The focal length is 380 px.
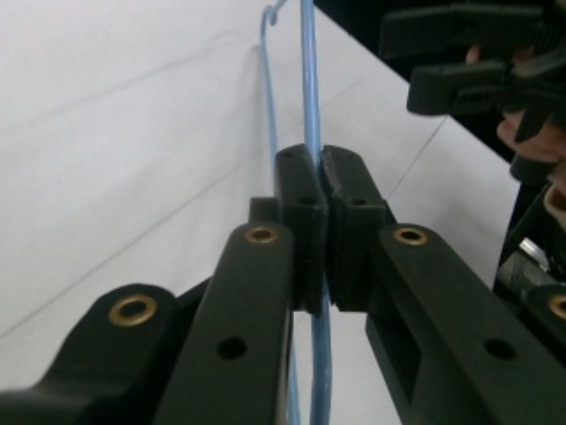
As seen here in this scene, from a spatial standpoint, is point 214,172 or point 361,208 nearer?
point 361,208

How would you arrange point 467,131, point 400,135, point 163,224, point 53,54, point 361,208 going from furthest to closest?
point 467,131 > point 400,135 > point 53,54 > point 163,224 > point 361,208

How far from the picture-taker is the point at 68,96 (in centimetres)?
22.9

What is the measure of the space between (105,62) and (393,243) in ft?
0.833

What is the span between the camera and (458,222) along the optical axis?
332mm

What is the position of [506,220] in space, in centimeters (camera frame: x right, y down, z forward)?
(21.6, 0.8, 36.5)

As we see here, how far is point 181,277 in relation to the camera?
0.197m

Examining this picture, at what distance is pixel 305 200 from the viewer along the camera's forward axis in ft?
0.297

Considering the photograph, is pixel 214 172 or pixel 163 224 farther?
pixel 214 172

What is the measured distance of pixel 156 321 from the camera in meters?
0.061

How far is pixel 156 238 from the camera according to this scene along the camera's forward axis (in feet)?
0.665

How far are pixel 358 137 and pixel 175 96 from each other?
15.9cm

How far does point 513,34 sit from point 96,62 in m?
0.258

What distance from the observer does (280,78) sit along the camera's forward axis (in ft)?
1.107

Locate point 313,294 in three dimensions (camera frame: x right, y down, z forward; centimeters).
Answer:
(0.8, 2.0, 9.3)

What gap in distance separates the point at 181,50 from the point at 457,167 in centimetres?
28.0

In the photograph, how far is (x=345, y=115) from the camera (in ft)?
1.142

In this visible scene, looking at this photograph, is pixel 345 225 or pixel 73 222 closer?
pixel 345 225

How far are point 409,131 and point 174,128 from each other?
239 mm

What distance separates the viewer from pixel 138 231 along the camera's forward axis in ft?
0.658

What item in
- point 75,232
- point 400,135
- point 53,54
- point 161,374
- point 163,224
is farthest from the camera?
point 400,135

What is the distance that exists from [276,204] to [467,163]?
35.9 centimetres

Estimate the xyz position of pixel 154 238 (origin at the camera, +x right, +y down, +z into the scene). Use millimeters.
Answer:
(-68, 14, 202)
